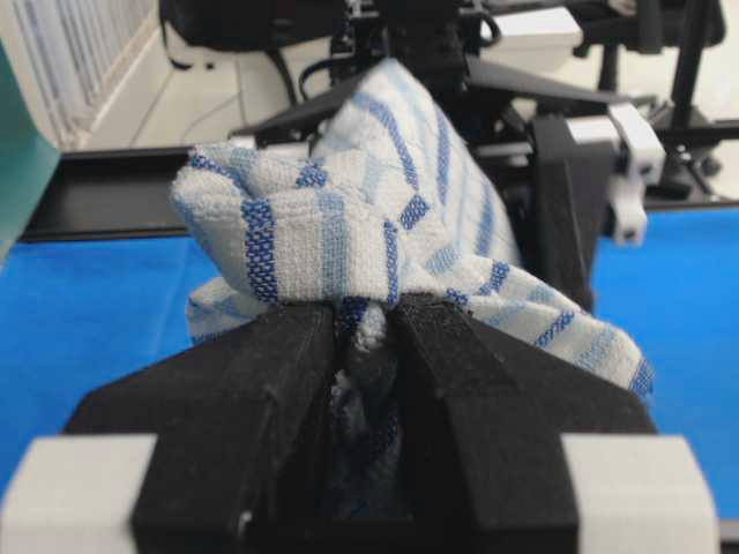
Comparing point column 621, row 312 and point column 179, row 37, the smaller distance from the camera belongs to point column 621, row 312.
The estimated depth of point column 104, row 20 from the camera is 8.2 feet.
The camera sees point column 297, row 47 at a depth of 4.4 feet.
